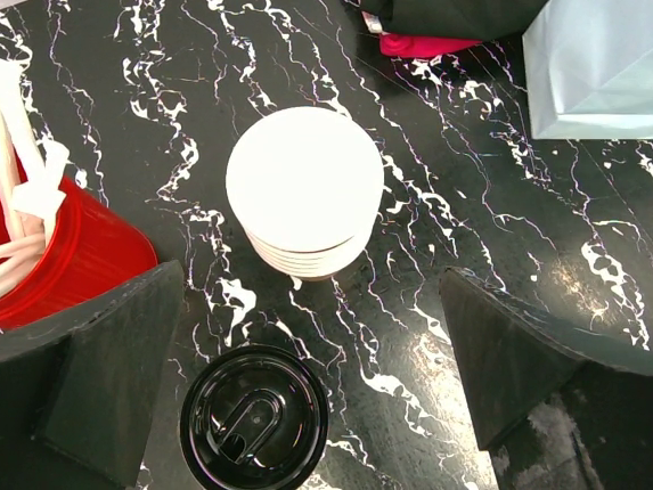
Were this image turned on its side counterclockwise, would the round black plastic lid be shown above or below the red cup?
Above
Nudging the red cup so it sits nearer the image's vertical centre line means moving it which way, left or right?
Right
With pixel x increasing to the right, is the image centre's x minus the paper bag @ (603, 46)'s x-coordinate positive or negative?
Negative
